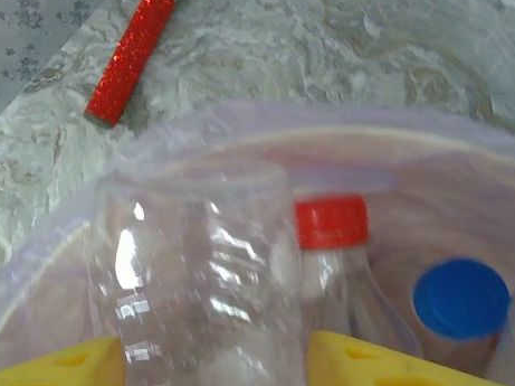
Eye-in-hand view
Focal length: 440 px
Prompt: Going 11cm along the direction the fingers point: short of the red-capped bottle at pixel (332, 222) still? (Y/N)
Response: N

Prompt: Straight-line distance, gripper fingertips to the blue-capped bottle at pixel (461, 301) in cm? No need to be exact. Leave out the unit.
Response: 11

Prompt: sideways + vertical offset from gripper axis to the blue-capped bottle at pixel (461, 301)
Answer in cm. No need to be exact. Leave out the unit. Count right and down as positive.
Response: [9, 3]

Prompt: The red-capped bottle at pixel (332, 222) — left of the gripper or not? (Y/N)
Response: N

